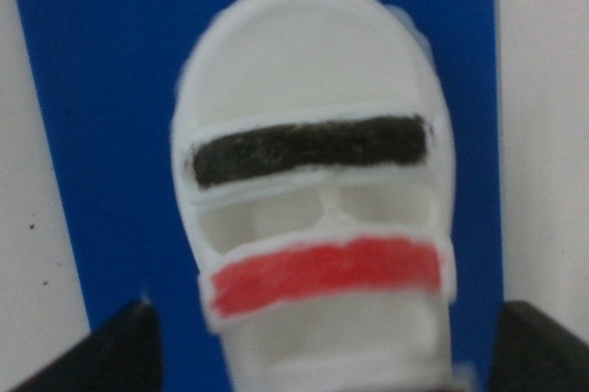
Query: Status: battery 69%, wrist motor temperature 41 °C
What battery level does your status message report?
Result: My battery level is 69%.
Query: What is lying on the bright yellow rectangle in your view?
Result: The rectangle is blue; a white object is on it
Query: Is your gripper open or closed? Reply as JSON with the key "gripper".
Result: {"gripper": "open"}
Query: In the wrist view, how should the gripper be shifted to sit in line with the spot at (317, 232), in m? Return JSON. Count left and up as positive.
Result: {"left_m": 0.003, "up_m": 0.033}
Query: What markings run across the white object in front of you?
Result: One black and one red band
